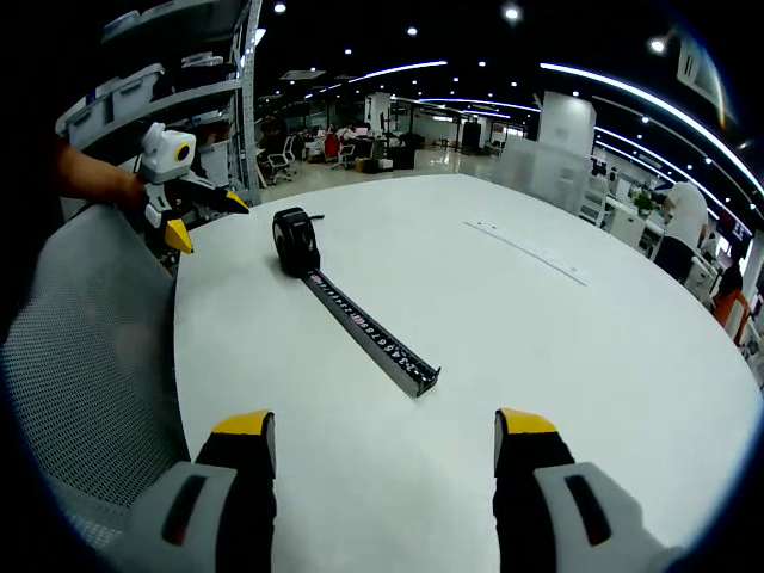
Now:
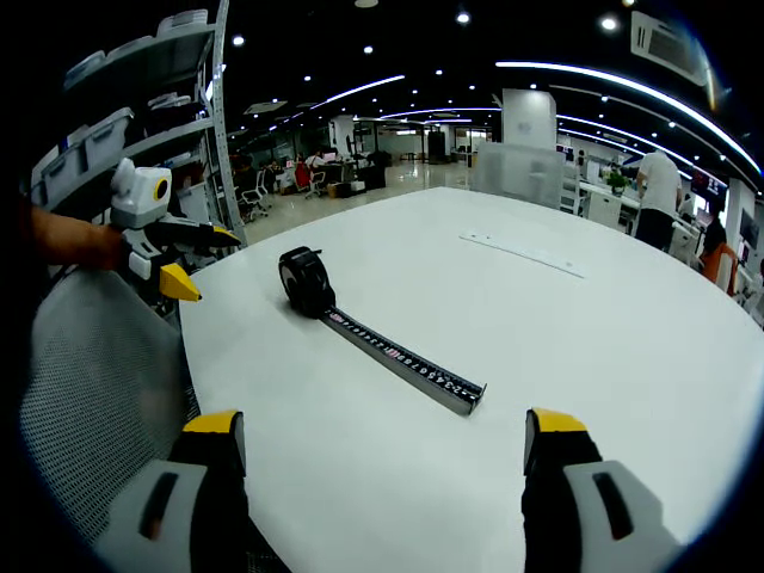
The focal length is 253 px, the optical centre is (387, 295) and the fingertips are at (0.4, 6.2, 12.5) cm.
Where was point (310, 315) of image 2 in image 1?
[293, 274]
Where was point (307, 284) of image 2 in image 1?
[294, 243]
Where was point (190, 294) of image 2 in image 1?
[185, 247]
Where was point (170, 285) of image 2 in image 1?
[171, 237]
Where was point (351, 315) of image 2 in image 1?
[330, 279]
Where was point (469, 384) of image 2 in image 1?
[424, 365]
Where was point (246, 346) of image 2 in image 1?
[229, 296]
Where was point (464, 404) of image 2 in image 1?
[414, 384]
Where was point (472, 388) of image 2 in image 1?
[426, 369]
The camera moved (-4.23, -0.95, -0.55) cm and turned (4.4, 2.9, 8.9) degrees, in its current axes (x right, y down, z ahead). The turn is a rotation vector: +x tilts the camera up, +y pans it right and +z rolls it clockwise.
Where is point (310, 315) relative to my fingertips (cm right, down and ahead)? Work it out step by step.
Same point in image 1: (293, 274)
Lens distortion: too large to triangulate
Estimated depth ~ 33.7 cm
Right of the camera ~ -10.5 cm
Down from the camera ~ 2.8 cm
From the fingertips = (right, down, depth) - fingertips = (-10.5, 2.8, 33.7) - (0.4, 6.2, 12.5) = (-10.9, -3.4, 21.2) cm
Is that point where the fingertips would close? no
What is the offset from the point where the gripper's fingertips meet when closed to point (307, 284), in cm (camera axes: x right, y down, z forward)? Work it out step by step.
Same point in image 1: (294, 243)
Lens distortion: too large to triangulate
Estimated depth ~ 31.9 cm
Right of the camera ~ -10.4 cm
Down from the camera ~ -1.4 cm
From the fingertips = (right, down, depth) - fingertips = (-10.4, -1.4, 31.9) - (0.4, 6.2, 12.5) = (-10.8, -7.6, 19.4) cm
Is that point where the fingertips would close? no
